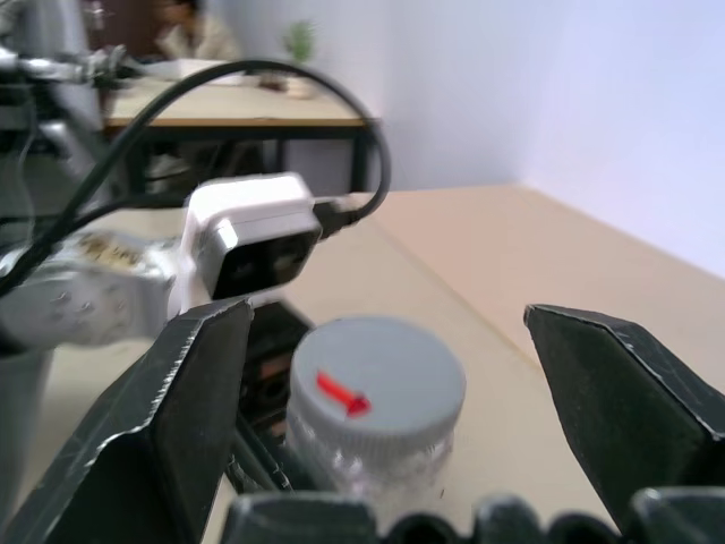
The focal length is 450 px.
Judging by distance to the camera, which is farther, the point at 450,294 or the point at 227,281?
the point at 450,294

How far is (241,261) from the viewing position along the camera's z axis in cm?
16.9

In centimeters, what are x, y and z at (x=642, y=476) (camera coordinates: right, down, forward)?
(4.4, 3.1, 6.6)

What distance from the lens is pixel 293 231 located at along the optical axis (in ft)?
0.569

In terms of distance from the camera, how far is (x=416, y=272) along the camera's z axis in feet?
1.784

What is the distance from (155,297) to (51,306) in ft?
0.174

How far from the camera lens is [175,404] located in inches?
2.46

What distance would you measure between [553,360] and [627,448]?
0.023 m

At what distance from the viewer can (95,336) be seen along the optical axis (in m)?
0.249

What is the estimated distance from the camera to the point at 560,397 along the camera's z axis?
0.088m

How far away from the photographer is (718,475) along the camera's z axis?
0.057m

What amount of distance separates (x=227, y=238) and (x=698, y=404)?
0.458 ft

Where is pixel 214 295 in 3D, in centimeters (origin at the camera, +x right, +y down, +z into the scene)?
(-5.7, 1.0, 18.1)

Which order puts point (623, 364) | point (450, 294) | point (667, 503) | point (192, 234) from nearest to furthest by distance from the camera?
1. point (667, 503)
2. point (623, 364)
3. point (192, 234)
4. point (450, 294)

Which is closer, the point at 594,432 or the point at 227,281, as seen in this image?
the point at 594,432

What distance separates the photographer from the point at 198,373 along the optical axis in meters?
0.070

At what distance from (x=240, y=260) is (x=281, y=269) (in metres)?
0.024

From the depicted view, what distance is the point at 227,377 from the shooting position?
0.085 m

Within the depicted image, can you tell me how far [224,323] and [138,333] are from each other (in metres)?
0.201

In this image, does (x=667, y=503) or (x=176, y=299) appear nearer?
(x=667, y=503)

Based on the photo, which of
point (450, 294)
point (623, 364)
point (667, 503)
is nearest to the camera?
point (667, 503)

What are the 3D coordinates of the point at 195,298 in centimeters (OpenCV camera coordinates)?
(-6.8, 1.3, 19.1)

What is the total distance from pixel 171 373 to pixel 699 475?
7.3 centimetres
